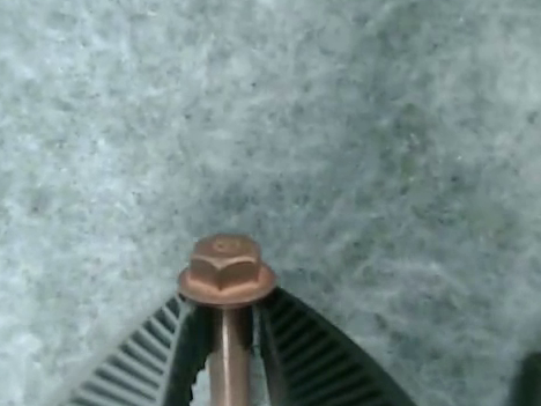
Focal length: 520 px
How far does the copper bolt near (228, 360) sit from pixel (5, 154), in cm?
The estimated distance from the copper bolt near (228, 360) to pixel (5, 154) is 7.5 cm.

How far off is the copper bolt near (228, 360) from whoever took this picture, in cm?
In camera coordinates, the copper bolt near (228, 360) has a depth of 11.7 cm.

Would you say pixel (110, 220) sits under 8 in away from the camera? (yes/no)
yes

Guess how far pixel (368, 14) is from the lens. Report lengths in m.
The z-distance from the camera to pixel (368, 14) is 0.131 m.

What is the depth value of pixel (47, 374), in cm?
The depth of pixel (47, 374) is 13.1 cm.

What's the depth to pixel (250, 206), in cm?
Measured from the camera, pixel (250, 206) is 13.3 cm away.

